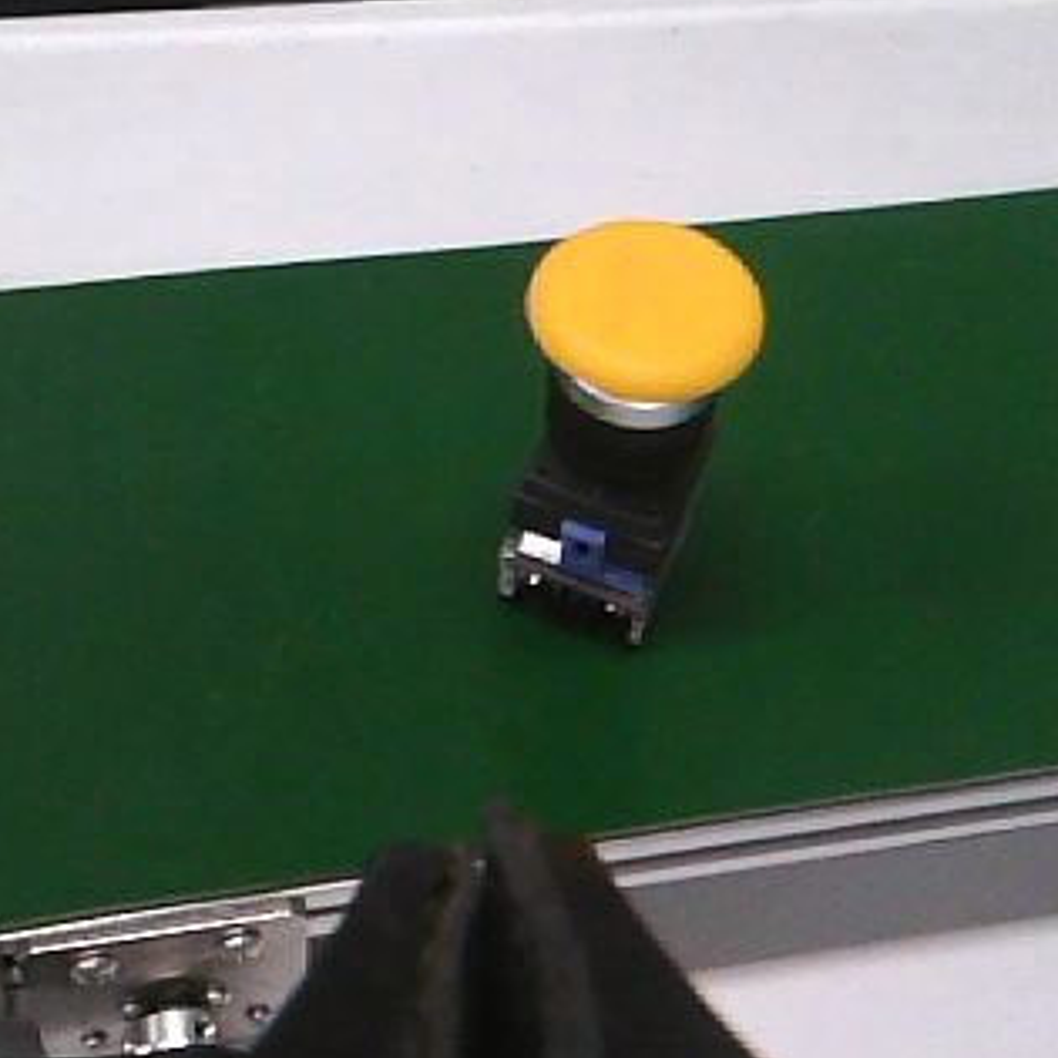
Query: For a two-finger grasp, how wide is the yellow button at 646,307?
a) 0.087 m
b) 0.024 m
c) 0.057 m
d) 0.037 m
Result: d
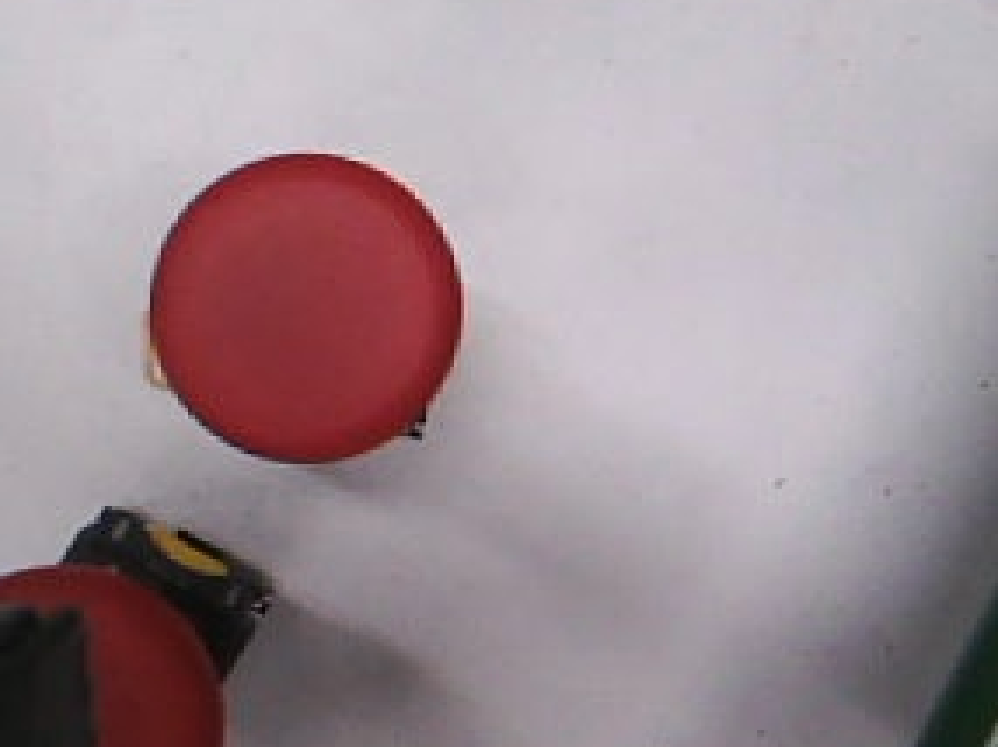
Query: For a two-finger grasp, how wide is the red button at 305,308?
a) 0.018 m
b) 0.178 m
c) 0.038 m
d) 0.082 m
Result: c
